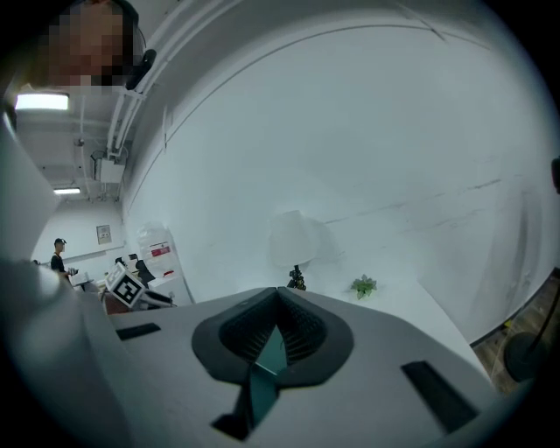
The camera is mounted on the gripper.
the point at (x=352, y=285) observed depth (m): 0.44
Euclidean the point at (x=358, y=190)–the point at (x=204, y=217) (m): 0.91
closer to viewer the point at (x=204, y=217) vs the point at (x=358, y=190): point at (x=358, y=190)
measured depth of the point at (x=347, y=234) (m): 0.49
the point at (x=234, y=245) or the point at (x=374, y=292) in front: point at (x=374, y=292)
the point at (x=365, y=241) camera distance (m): 0.46
